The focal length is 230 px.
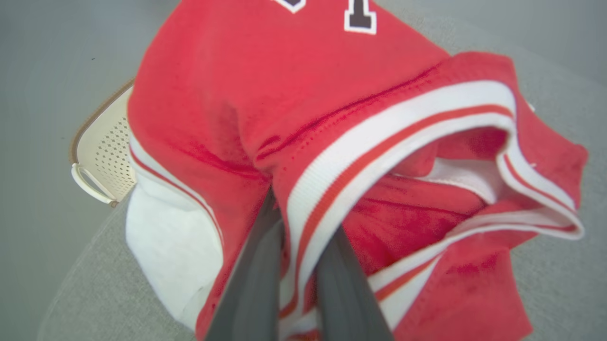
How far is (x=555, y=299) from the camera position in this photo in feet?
0.437

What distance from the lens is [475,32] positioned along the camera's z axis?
24.2cm

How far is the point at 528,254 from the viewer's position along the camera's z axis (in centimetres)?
14.4

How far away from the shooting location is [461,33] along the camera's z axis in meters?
0.241

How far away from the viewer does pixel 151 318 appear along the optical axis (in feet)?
0.485

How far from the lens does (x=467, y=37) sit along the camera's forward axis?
0.239 m

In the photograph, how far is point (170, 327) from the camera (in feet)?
0.481

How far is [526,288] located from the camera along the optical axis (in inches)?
5.39

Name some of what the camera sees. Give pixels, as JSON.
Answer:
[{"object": "pale perforated basket", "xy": [106, 156]}]
